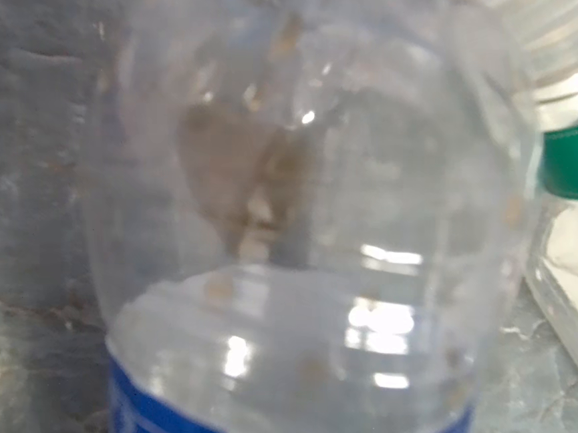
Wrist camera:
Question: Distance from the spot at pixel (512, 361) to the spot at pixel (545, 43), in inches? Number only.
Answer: 3.6

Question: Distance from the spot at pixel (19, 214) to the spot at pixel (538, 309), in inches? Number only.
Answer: 5.7

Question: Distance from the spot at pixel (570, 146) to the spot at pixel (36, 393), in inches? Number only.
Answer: 5.0

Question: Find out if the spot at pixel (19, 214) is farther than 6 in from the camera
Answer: No.

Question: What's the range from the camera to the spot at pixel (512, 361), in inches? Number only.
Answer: 5.6

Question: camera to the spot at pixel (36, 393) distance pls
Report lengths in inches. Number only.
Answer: 3.7

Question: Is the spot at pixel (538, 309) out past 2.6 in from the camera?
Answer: Yes.

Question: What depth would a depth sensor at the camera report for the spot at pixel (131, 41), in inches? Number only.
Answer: 3.6

